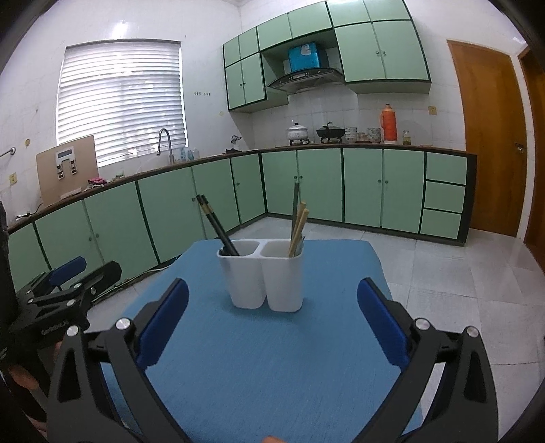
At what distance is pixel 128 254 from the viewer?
4.102ft

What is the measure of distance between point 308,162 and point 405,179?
35.46 inches

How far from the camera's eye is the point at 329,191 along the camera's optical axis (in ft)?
6.118

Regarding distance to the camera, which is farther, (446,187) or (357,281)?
(446,187)

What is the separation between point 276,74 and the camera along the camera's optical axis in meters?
2.043

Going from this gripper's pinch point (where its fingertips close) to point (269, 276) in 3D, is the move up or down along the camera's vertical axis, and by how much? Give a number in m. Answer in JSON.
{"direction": "down", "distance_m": 0.051}

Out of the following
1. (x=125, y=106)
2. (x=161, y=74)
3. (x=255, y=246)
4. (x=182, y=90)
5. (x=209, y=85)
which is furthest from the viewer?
(x=209, y=85)

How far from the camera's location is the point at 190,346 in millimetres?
297

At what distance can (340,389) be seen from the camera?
0.205 metres

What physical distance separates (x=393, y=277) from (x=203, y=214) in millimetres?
1534

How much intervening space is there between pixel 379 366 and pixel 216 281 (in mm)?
394

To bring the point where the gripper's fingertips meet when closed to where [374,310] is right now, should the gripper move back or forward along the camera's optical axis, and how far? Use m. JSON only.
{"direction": "back", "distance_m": 0.040}

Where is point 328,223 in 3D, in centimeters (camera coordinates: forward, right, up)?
(200.7, 54.3, -0.1)

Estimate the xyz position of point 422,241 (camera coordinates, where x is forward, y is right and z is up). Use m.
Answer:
(1.430, 1.256, -0.153)

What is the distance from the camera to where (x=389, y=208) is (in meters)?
1.565

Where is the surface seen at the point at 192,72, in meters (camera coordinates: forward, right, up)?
(1.837, -0.944, 1.759)

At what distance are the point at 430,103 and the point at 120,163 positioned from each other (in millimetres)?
3007

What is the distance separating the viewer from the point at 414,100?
1.435 metres

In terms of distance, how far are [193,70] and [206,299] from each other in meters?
2.552

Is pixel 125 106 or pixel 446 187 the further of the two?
pixel 125 106

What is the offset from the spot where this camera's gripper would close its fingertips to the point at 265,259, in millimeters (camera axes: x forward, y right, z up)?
(203, -14, -21)

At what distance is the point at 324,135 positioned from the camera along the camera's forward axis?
1.878 metres

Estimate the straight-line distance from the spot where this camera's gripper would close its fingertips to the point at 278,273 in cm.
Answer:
21.0

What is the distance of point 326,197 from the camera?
191.6 centimetres

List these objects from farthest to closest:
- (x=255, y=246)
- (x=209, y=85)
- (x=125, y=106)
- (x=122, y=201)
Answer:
(x=209, y=85) > (x=125, y=106) > (x=122, y=201) > (x=255, y=246)

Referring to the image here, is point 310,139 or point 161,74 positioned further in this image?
point 310,139

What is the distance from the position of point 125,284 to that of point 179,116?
1742mm
